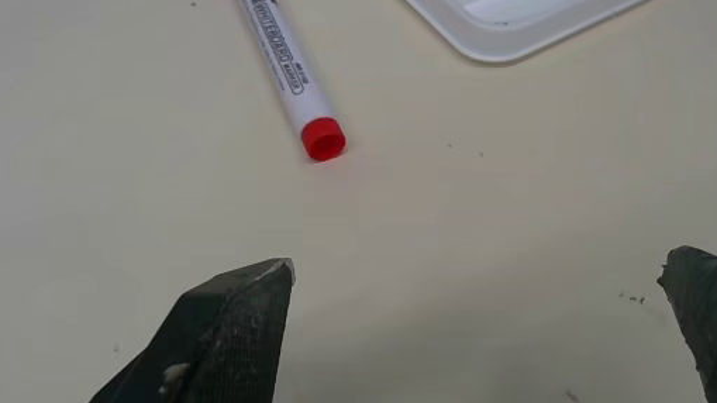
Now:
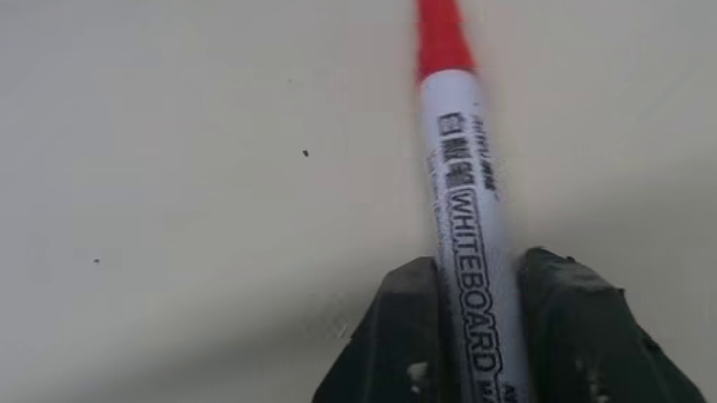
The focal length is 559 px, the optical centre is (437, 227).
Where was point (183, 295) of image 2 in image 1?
[127, 65]
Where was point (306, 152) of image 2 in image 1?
[191, 1]
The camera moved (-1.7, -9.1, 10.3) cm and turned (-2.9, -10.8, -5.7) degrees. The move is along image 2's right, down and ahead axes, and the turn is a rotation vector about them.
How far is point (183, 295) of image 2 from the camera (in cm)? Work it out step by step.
Match in image 1: (127, 65)
Lens distortion: small
With the camera's turn undone = (127, 65) rotated by (2.9, 10.8, 5.7) degrees = (266, 24)
Disparity in y = 24 − 295 = -271 px
Pixels from centre = 24 − 227 = -203 px
Depth = (focal length × move down − pixels from centre × move ahead) ÷ disparity = (559 × (-9.1) − (-203) × 10.3) ÷ (-271) = (-5086.9 − (-2090.9)) ÷ (-271) = -2996 ÷ (-271) = 11.1 cm
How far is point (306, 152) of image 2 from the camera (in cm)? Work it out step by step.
Match in image 1: (191, 1)
Lens distortion: small
With the camera's turn undone = (191, 1) rotated by (2.9, 10.8, 5.7) degrees = (328, -36)
Disparity in y = -36 − 152 = -188 px
Pixels from centre = -36 − 227 = -263 px
Depth = (focal length × move down − pixels from centre × move ahead) ÷ disparity = (559 × (-9.1) − (-263) × 10.3) ÷ (-188) = (-5086.9 − (-2708.9)) ÷ (-188) = -2378 ÷ (-188) = 12.6 cm
